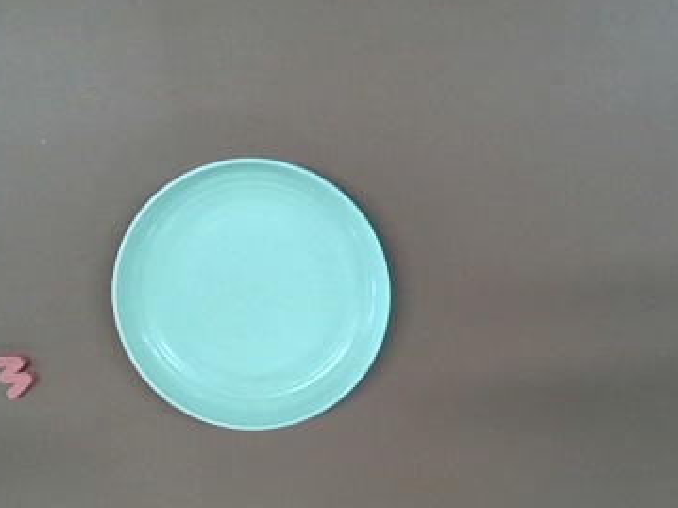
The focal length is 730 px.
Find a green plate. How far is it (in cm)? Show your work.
Location: (252, 293)
Endpoints: (112, 294), (391, 294)
Span in the image = 391 − 112 = 279 px
True span ≈ 20.1 cm
Distance from the camera = focal length × true span ÷ span in the image = 730 × 20.1 ÷ 279 = 52.6 cm
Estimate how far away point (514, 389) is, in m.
0.56
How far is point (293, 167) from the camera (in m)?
0.51
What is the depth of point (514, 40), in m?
0.51
